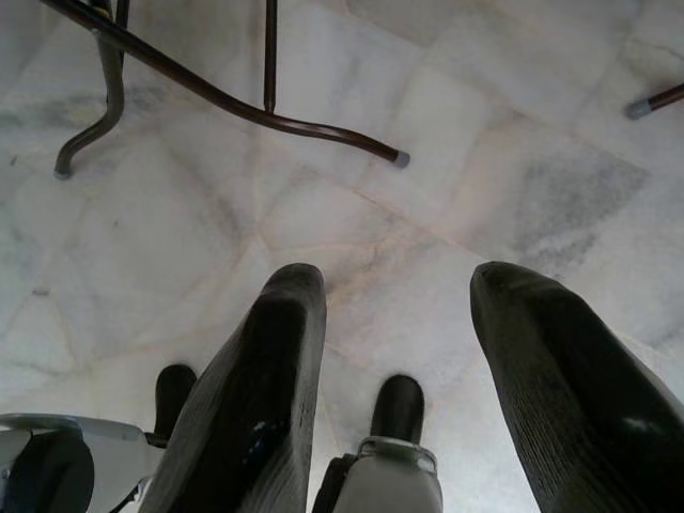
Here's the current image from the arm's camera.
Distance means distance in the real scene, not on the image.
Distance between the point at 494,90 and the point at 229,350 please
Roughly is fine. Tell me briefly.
About 79 centimetres apart.
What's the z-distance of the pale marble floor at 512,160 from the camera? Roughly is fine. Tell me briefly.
Around 71 centimetres.
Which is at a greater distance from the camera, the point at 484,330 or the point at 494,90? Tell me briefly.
The point at 494,90 is the more distant one.
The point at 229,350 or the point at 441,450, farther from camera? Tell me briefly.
Farther: the point at 441,450
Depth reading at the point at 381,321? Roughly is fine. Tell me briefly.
The depth is 68 centimetres.
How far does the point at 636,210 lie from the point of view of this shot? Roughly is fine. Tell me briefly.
I'd estimate 67 centimetres.
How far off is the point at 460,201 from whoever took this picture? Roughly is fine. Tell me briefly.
Estimated at 71 centimetres.
